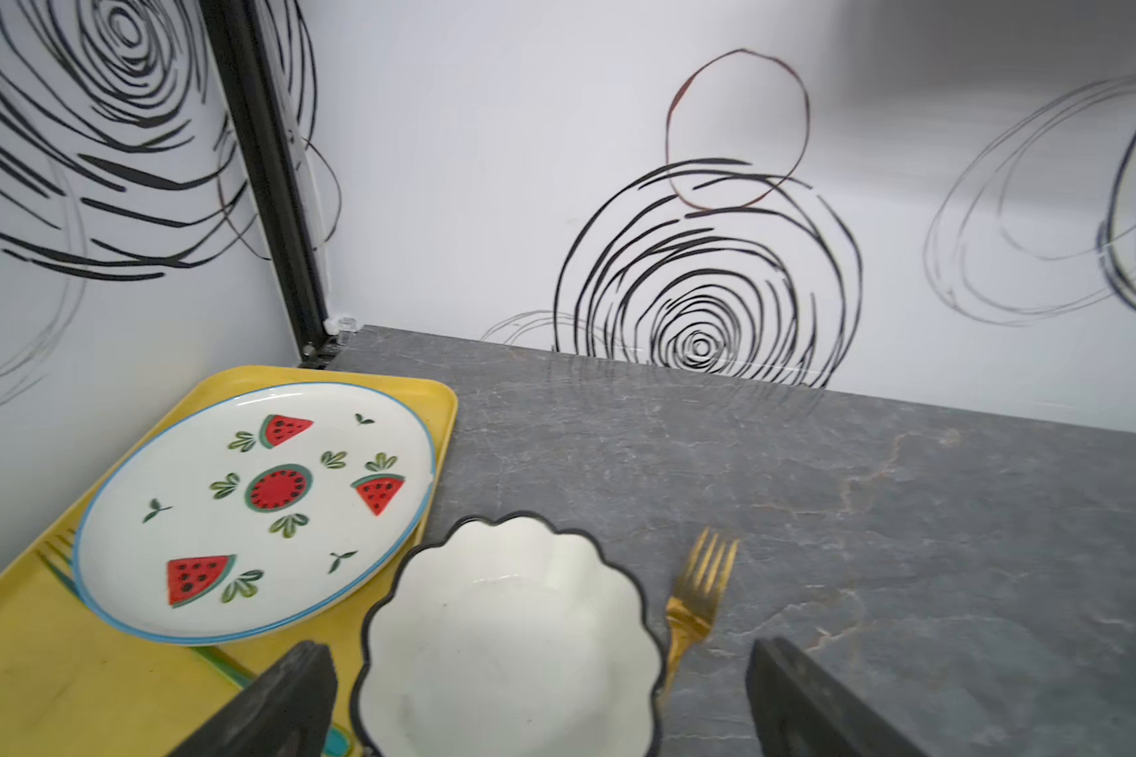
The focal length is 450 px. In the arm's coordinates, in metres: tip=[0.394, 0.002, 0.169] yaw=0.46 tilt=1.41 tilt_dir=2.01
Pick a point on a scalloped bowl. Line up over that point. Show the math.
Scalloped bowl: pixel (509, 684)
Where the gripper would land: below the picture
Gap right in the picture ≈ 0.002 m
Gap up in the picture ≈ 0.058 m
Picture right, in the arm's axes = (cos(yaw), sin(yaw)) = (cos(0.46), sin(0.46)) = (0.896, 0.444)
Picture up, in the arm's axes = (-sin(yaw), cos(yaw)) = (-0.444, 0.896)
Move = gap right × picture right + gap up × picture up = 0.002 × (0.896, 0.444) + 0.058 × (-0.444, 0.896) = (-0.024, 0.053) m
New position = tip + move = (0.394, 0.002) + (-0.024, 0.053) = (0.370, 0.055) m
Distance to move = √((-0.024)² + 0.053²) = 0.058 m
Lined up before the move (within 0.02 m)? 0.058 ≥ 0.02, so no
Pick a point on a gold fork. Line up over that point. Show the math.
Gold fork: pixel (705, 578)
Where the gripper would land: below the picture
Gap right in the picture ≈ 0.125 m
Gap up in the picture ≈ 0.123 m
Picture right, in the arm's axes = (cos(yaw), sin(yaw)) = (cos(0.46), sin(0.46)) = (0.896, 0.444)
Picture up, in the arm's axes = (-sin(yaw), cos(yaw)) = (-0.444, 0.896)
Move = gap right × picture right + gap up × picture up = 0.125 × (0.896, 0.444) + 0.123 × (-0.444, 0.896) = (0.057, 0.166) m
New position = tip + move = (0.394, 0.002) + (0.057, 0.166) = (0.451, 0.168) m
Distance to move = √(0.057² + 0.166²) = 0.176 m
Lined up before the move (within 0.02 m)? 0.176 ≥ 0.02, so no
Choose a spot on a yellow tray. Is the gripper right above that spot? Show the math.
Yellow tray: pixel (47, 706)
Where the gripper would land: below the picture
Gap right in the picture ≈ -0.217 m
Gap up in the picture ≈ 0.046 m
Picture right, in the arm's axes = (cos(yaw), sin(yaw)) = (cos(0.46), sin(0.46)) = (0.896, 0.444)
Picture up, in the arm's axes = (-sin(yaw), cos(yaw)) = (-0.444, 0.896)
Move = gap right × picture right + gap up × picture up = -0.217 × (0.896, 0.444) + 0.046 × (-0.444, 0.896) = (-0.215, -0.055) m
New position = tip + move = (0.394, 0.002) + (-0.215, -0.055) = (0.179, -0.053) m
Distance to move = √((-0.215)² + (-0.055)²) = 0.222 m
Lined up (within 0.02 m)? 0.222 ≥ 0.02, so no
